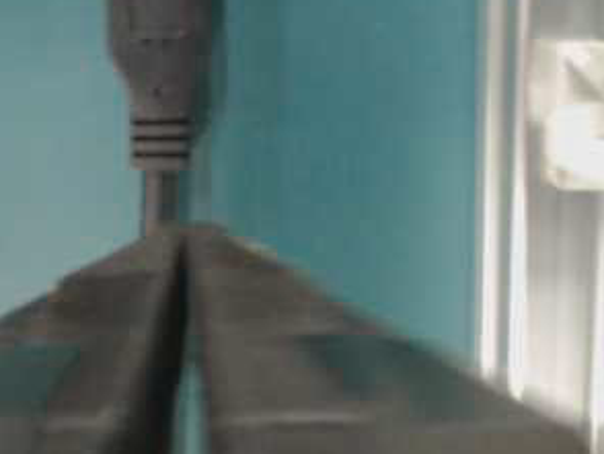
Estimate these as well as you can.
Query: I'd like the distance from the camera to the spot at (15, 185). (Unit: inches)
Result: 8.3 inches
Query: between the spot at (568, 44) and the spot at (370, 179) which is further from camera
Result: the spot at (370, 179)
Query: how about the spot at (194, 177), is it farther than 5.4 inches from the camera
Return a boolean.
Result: true
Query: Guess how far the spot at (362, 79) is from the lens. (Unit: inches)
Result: 8.2 inches
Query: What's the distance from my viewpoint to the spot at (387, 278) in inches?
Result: 8.6 inches
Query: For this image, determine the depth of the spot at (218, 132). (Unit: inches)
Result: 8.2 inches
